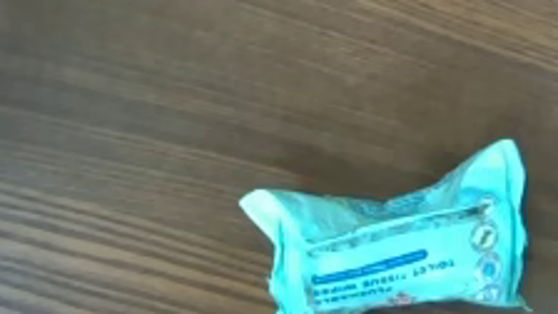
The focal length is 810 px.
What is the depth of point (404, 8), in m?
0.368
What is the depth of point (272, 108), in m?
0.356
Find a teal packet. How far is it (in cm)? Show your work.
Position in the image: (424, 247)
Edge pixels: (273, 270), (522, 222)
Apparent size = sqrt((522 - 273)^2 + (270 - 222)^2) = 254 px
True size ≈ 10.8 cm
Depth = focal length * true size / apparent size = 810 * 10.8 / 254 = 34.4 cm
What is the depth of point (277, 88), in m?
0.356
